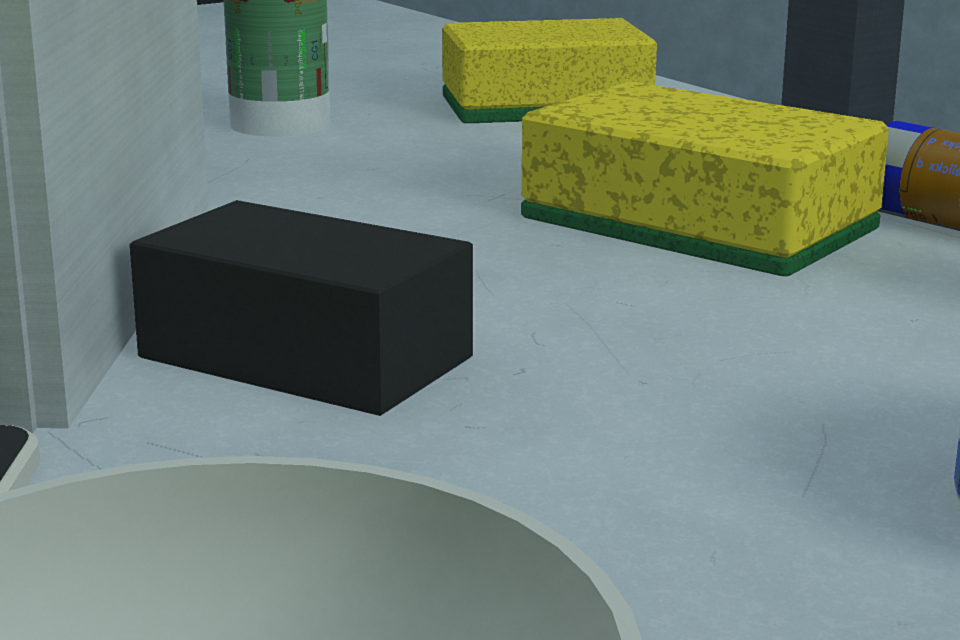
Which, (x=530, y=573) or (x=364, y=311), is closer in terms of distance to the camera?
(x=530, y=573)

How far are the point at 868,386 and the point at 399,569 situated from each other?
0.190 meters

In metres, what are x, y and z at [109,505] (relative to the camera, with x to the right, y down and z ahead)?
(-0.066, 0.033, 0.289)

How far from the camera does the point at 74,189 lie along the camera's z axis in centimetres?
40.7

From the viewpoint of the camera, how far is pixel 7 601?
0.279m

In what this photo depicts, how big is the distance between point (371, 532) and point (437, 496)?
0.60 inches

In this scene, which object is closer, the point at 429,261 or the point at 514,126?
the point at 429,261

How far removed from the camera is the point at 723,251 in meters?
0.528

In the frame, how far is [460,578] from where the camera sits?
0.281m

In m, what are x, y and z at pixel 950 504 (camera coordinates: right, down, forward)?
(0.107, 0.042, 0.370)

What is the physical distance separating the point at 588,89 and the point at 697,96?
12.7cm

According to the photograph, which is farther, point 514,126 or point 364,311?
point 514,126

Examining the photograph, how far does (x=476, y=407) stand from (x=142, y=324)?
0.098 m

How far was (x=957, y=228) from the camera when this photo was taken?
55.7 centimetres

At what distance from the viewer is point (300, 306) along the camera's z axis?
16.35 inches

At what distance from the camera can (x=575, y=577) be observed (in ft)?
0.850

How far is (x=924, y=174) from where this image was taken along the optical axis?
0.554m
